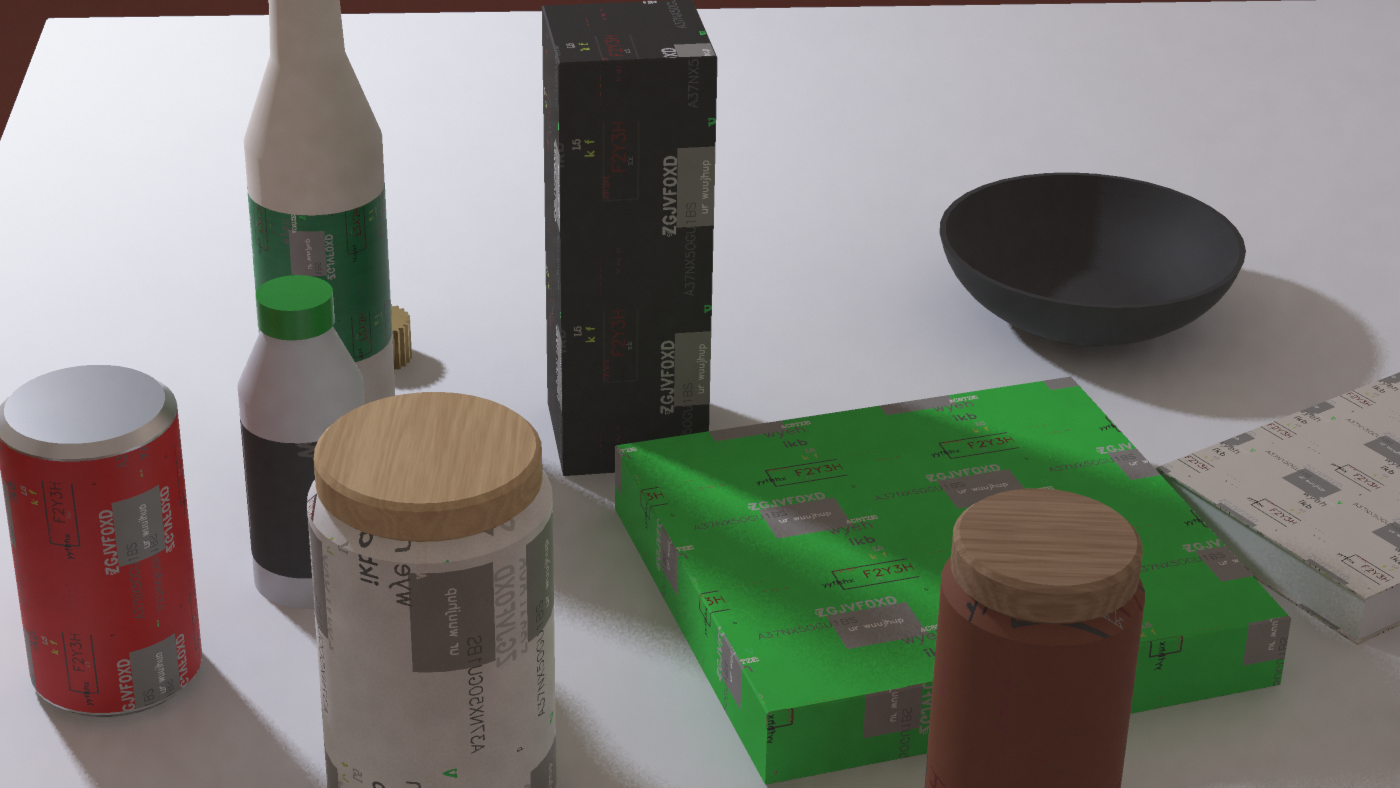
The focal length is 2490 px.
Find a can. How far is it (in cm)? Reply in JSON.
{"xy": [100, 539], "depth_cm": 90.9}
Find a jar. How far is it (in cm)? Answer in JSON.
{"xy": [434, 596], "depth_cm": 82.3}
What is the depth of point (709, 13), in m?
1.60
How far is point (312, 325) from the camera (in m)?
0.97
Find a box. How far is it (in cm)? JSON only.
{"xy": [863, 549], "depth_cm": 100.2}
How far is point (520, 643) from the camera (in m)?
0.85
